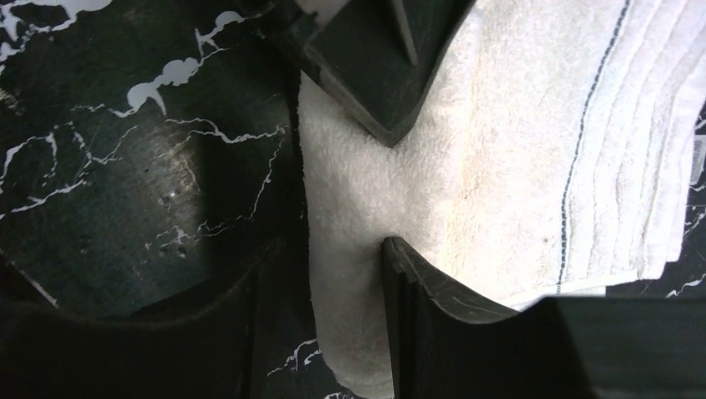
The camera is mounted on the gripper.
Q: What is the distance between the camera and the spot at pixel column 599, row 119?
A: The spot at pixel column 599, row 119 lies at roughly 16.5 centimetres from the camera.
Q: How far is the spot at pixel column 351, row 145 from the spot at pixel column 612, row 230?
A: A string stretched from the spot at pixel column 351, row 145 to the spot at pixel column 612, row 230 would measure 14.9 centimetres.
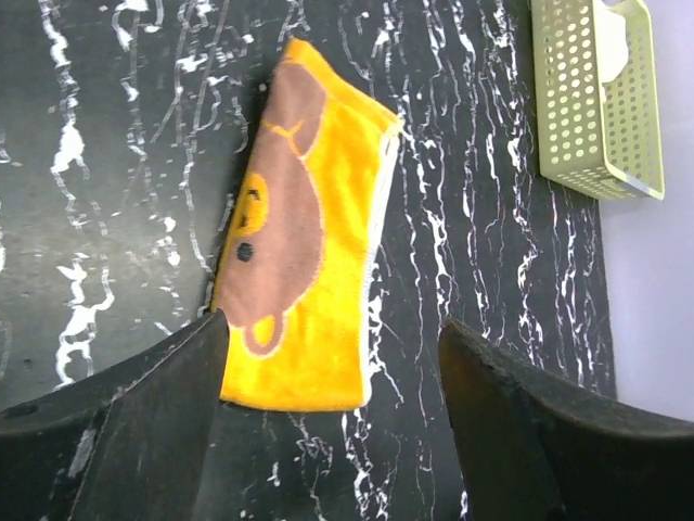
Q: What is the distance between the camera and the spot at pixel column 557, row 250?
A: The spot at pixel column 557, row 250 lies at roughly 62.3 centimetres from the camera.
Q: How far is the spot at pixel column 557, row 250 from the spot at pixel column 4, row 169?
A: A string stretched from the spot at pixel column 557, row 250 to the spot at pixel column 4, row 169 would measure 59.8 centimetres.
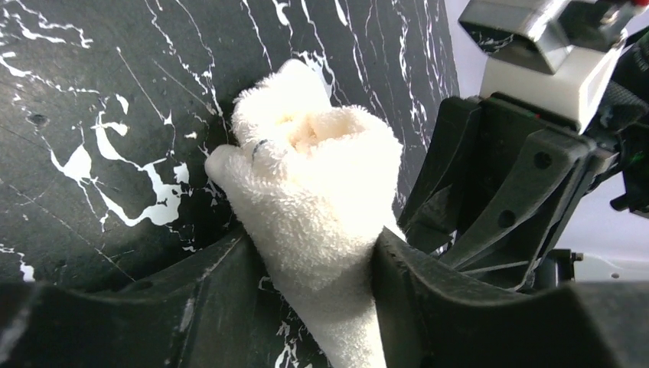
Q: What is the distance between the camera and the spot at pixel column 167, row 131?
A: The spot at pixel column 167, row 131 lies at roughly 12.0 centimetres from the camera.
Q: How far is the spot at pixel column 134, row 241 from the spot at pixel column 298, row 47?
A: A string stretched from the spot at pixel column 134, row 241 to the spot at pixel column 298, row 47 would measure 13.4 centimetres.
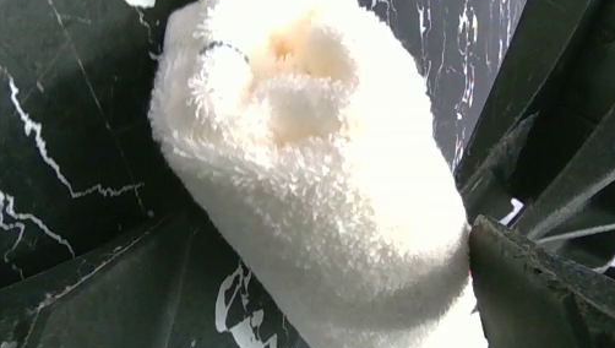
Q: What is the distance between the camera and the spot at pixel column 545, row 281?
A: The spot at pixel column 545, row 281 lies at roughly 9.7 centimetres from the camera.
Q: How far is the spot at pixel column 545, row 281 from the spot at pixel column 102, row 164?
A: A string stretched from the spot at pixel column 545, row 281 to the spot at pixel column 102, row 164 would measure 10.0 centimetres.
